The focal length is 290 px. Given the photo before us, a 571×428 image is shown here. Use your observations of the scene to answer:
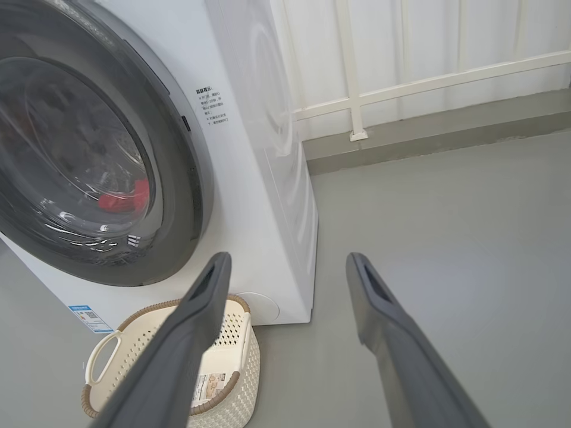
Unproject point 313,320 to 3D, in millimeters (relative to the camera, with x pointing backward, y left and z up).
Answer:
(-609, -58, -221)

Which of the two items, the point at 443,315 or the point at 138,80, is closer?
the point at 138,80

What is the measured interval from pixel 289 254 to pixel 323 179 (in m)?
0.575

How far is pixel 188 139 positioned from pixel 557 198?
777mm

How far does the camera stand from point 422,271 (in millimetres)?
617

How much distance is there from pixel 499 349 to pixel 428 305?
0.125m

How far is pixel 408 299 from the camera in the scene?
576 millimetres

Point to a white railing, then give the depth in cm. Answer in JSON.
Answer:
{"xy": [434, 82], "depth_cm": 95.0}

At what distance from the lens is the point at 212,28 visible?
323 mm

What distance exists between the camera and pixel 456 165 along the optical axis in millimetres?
855

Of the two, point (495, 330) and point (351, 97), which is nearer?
point (495, 330)

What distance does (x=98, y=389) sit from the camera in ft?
1.561

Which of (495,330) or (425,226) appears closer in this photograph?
(495,330)

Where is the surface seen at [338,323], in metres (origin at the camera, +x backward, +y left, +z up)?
(-0.586, -0.104, -0.220)

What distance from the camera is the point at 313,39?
3.036 ft

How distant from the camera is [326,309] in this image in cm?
61.7

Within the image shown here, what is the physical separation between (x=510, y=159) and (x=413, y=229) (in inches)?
14.22

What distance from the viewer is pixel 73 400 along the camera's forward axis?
635mm
